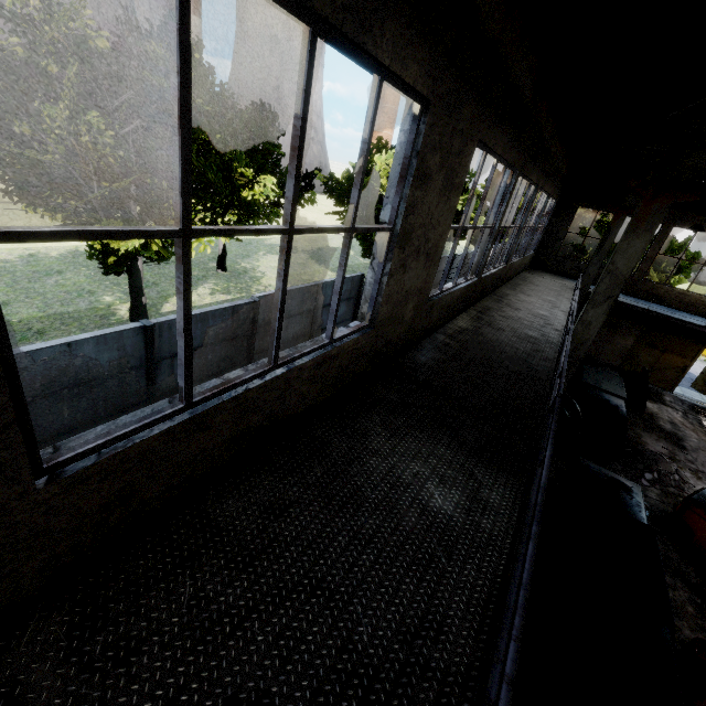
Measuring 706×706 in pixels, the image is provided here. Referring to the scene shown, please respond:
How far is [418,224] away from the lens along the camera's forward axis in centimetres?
471

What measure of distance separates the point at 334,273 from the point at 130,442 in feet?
85.8

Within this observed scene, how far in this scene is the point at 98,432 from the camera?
233cm

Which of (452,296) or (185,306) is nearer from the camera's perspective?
(185,306)

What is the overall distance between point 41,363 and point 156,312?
35.0 ft

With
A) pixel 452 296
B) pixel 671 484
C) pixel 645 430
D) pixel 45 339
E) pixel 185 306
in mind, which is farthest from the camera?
pixel 645 430

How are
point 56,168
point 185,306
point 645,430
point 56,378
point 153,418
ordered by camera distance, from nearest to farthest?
point 185,306 < point 153,418 < point 56,378 < point 56,168 < point 645,430

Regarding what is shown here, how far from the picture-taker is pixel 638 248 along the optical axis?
720 centimetres

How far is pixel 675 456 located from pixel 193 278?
2375cm

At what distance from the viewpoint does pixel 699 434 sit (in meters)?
15.1

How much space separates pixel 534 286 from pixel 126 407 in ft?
50.2

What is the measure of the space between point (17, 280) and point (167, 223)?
1034cm

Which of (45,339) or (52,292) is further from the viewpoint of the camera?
(52,292)

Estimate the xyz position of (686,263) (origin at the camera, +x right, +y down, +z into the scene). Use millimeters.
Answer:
(32318, -8707, 34188)

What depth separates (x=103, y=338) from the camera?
6.44 metres

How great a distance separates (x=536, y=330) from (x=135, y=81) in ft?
43.4

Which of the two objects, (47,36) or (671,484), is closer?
(47,36)

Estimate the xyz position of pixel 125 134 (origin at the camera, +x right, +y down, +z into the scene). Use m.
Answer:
(-7.90, -7.59, 12.24)

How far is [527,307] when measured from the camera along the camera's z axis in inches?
458

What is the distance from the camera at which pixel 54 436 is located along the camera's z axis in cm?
651

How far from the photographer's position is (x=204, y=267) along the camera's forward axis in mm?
22391

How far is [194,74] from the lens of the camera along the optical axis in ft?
36.7

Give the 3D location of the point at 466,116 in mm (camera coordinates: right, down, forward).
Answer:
(1465, -3066, 4574)
